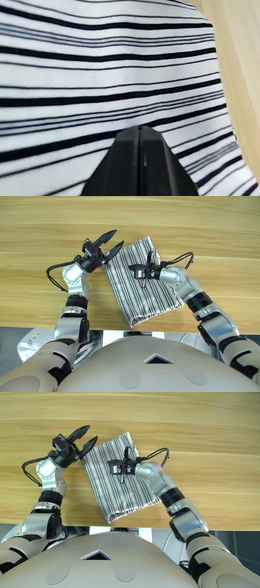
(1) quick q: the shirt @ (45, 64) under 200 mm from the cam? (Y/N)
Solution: Y
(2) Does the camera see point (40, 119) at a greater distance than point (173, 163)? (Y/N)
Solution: Y
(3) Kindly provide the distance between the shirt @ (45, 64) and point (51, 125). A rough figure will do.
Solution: ~38 mm
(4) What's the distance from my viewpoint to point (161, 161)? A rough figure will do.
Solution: ~63 mm
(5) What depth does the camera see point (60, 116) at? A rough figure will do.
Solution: ~106 mm
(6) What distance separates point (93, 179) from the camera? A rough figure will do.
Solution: ~59 mm
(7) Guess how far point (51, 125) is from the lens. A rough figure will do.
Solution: ~103 mm
